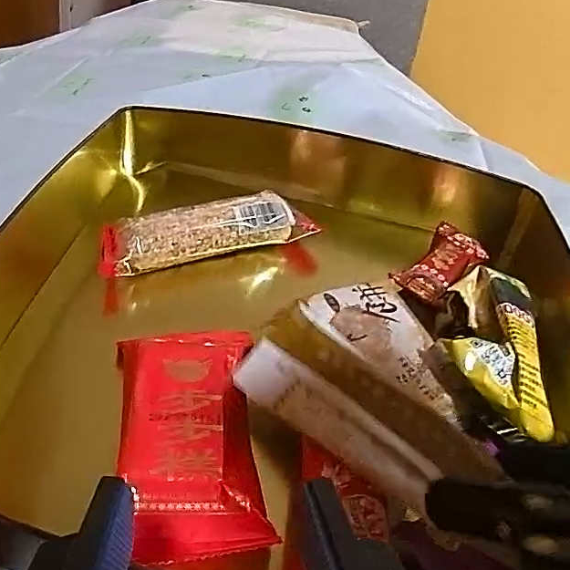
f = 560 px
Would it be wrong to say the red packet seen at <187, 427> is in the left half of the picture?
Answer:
no
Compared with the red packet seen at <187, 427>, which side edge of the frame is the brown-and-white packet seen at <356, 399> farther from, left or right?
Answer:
left
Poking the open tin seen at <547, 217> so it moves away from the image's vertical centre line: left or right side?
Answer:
left
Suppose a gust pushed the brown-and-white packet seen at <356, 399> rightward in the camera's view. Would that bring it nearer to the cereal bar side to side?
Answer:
no
